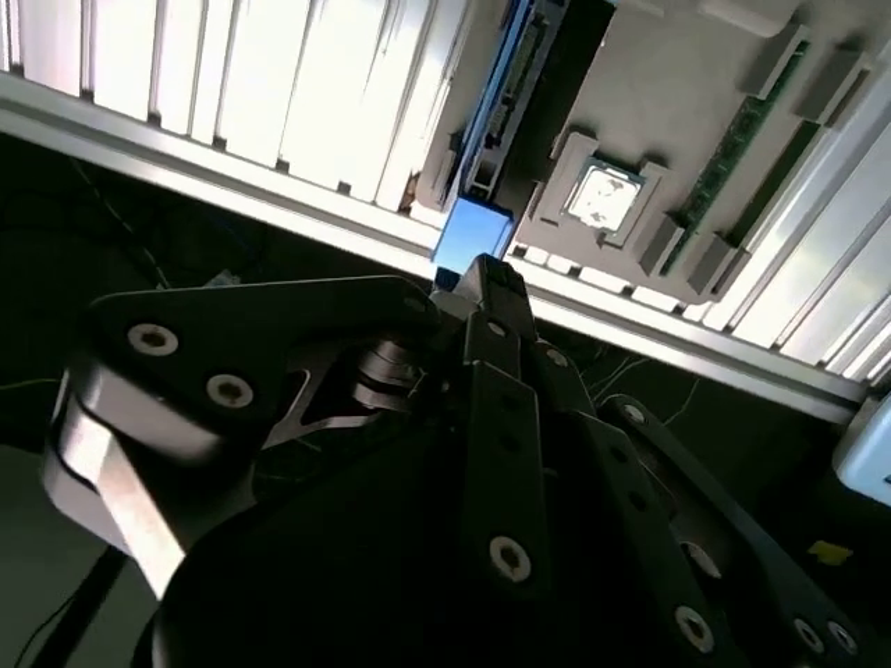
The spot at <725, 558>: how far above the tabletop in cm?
27.6 cm
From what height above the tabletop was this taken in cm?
33.9 cm
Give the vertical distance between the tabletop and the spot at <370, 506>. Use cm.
29.0 cm
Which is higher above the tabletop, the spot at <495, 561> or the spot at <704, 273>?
the spot at <495, 561>
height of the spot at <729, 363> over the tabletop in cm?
0.0 cm
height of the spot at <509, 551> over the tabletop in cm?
29.6 cm
